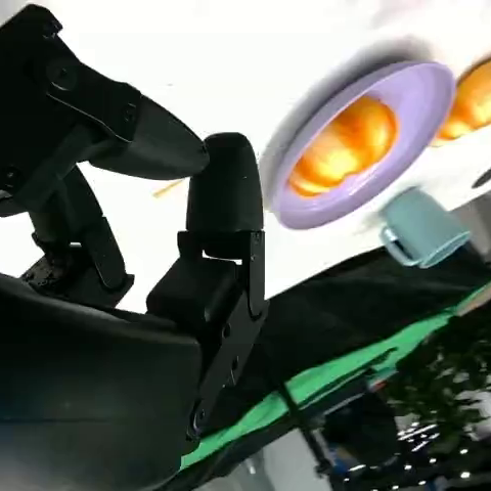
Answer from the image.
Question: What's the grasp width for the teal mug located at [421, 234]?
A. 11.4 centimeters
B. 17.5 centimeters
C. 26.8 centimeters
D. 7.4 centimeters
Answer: A. 11.4 centimeters

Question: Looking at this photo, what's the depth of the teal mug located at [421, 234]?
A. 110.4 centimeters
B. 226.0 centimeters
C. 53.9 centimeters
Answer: C. 53.9 centimeters

